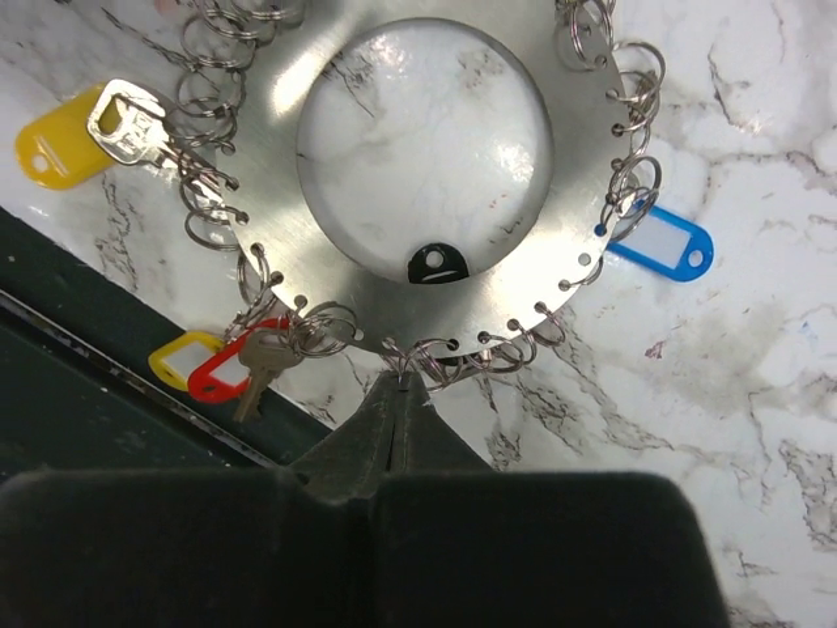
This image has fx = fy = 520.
Query: If you sort the black key tag at [437, 264] and the yellow tag at [56, 151] by negative x ascending, which is at index 0, the black key tag at [437, 264] or the yellow tag at [56, 151]?
1: the yellow tag
2: the black key tag
Result: 2
Query: To guide a person at the camera from the black key tag at [437, 264] to the yellow tag at [56, 151], do I say go left or right?
1: left
2: right
Result: 1
Query: Trimming the image from the top edge downward, which of the black key tag at [437, 264] or the yellow tag at [56, 151] stays visible longer?
1: the yellow tag
2: the black key tag
Result: 2
